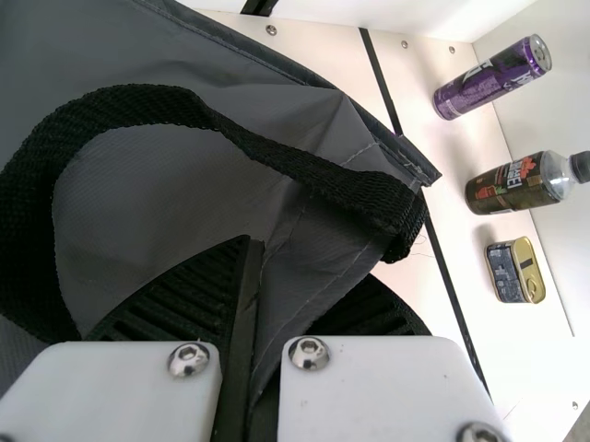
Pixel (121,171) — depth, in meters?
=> 0.261 meters
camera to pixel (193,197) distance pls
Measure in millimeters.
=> 284 millimeters
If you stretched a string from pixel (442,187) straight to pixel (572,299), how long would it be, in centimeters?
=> 34.3 centimeters
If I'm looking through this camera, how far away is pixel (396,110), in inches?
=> 20.8 inches
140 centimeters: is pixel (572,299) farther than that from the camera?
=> No
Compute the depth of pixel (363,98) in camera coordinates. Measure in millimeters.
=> 495 millimeters
